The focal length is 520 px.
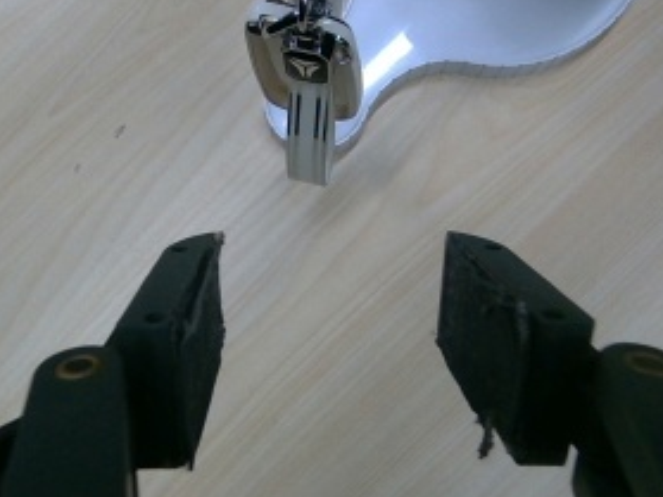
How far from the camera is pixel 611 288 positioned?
0.296 m

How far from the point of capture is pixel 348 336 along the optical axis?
0.948 feet

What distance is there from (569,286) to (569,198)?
0.161 ft

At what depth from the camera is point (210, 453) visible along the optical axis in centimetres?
28.3

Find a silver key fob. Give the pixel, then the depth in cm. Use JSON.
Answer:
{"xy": [305, 74], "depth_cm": 19.1}

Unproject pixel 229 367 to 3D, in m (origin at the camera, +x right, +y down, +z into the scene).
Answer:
(-0.057, 0.066, 0.286)

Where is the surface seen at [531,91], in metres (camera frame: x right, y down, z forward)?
(0.114, -0.090, 0.302)

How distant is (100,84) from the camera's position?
0.967 feet

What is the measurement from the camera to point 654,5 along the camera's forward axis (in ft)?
1.012

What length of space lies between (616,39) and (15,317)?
0.382 meters

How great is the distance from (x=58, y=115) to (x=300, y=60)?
0.185 m

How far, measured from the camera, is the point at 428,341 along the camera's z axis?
0.290 meters

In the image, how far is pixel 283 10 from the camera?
17.4cm

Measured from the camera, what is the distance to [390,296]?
291 mm

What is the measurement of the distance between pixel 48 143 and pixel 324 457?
0.240 m
